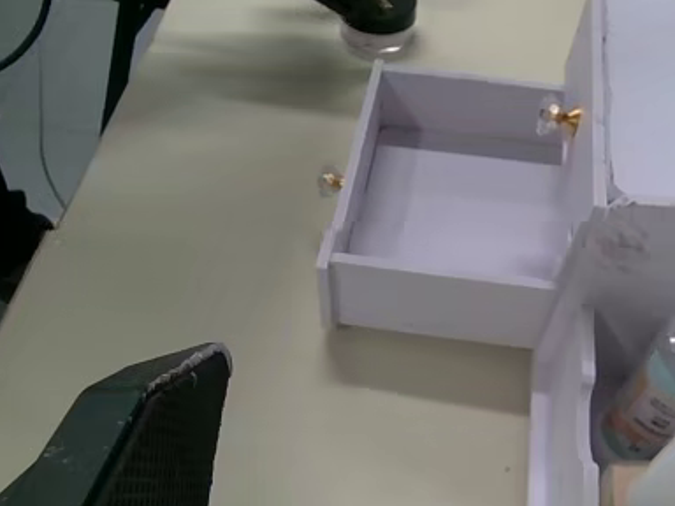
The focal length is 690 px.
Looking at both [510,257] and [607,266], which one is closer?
[607,266]

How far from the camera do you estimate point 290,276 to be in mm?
357

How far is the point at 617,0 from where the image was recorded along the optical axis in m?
0.309

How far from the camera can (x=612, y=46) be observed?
28.7cm

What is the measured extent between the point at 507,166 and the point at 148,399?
33.9cm

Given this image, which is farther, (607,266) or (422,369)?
(422,369)

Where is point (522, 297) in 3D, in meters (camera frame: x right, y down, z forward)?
(0.080, 0.019, 0.290)

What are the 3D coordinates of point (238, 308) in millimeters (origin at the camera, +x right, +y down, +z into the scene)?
(-48, 28, 345)

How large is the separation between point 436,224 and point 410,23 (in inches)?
7.02

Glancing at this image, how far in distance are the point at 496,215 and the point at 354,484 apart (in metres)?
0.163

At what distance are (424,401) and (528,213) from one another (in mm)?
122

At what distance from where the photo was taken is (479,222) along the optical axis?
0.365m

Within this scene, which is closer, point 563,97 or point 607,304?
point 607,304

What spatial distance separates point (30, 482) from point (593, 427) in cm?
25.7

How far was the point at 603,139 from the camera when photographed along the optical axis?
254mm

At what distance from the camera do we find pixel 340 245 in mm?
316

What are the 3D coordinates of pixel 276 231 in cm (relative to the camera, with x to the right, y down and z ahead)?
(-3.2, -1.1, 37.7)

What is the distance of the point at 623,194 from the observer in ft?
0.756

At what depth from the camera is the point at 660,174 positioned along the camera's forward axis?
23.6cm

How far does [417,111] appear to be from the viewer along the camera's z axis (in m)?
0.392

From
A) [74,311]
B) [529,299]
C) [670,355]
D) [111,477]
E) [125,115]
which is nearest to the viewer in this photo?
[111,477]

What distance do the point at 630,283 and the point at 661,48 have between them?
0.108 meters

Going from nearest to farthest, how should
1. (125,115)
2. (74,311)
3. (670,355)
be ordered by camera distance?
(670,355)
(74,311)
(125,115)
